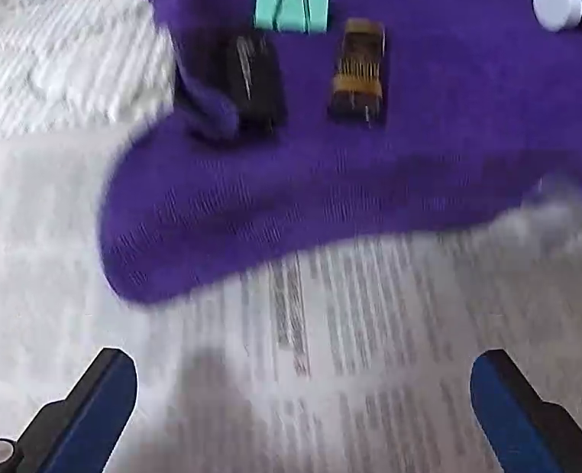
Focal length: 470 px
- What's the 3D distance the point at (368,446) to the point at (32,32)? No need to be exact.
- 13 inches
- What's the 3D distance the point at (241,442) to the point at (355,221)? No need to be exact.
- 3 inches
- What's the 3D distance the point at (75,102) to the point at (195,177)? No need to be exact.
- 5 inches
